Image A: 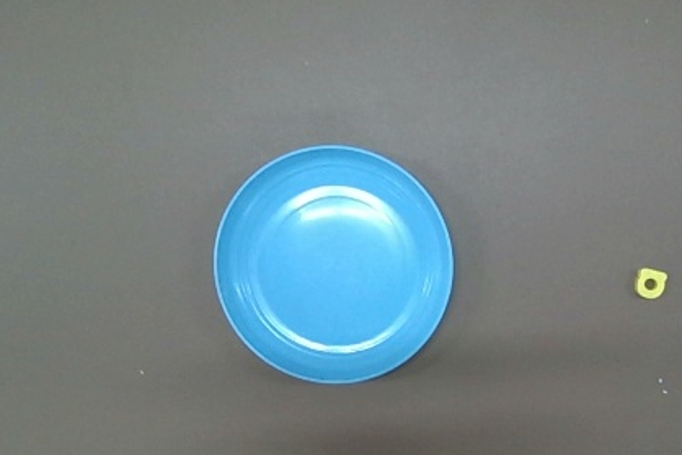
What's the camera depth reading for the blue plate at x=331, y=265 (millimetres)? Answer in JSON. {"answer_mm": 538}
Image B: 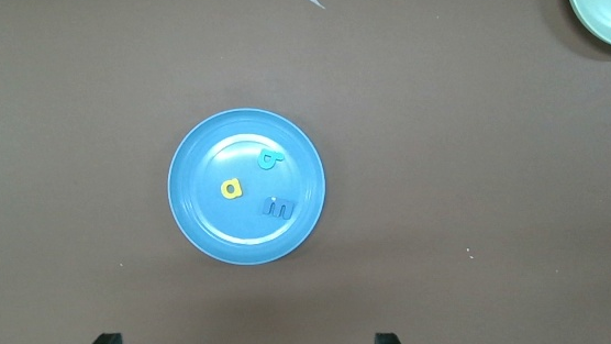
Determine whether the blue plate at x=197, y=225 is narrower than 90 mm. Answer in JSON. {"answer": false}
